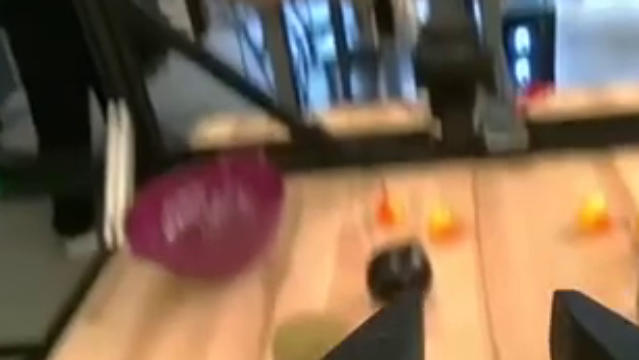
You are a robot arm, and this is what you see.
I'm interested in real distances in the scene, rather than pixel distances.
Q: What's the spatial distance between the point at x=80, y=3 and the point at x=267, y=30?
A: 123.2 centimetres
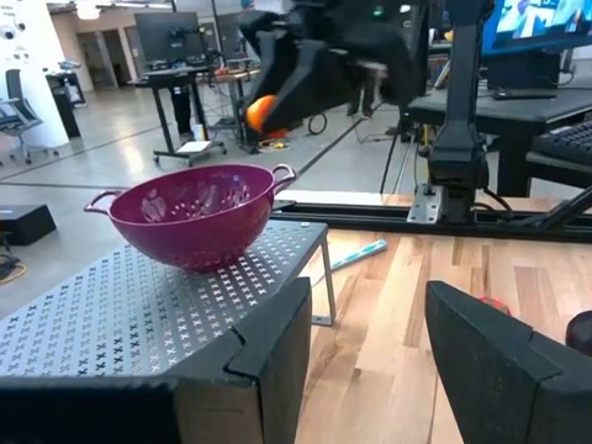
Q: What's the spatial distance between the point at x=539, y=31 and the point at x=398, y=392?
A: 99.0 centimetres
